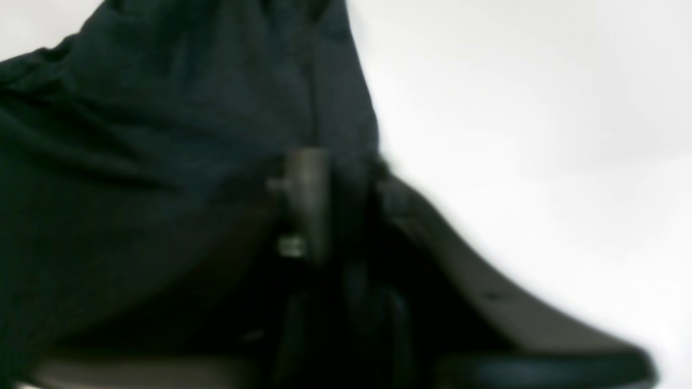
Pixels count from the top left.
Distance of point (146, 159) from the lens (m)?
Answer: 0.133 meters.
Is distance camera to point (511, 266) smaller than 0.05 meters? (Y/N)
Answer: N.
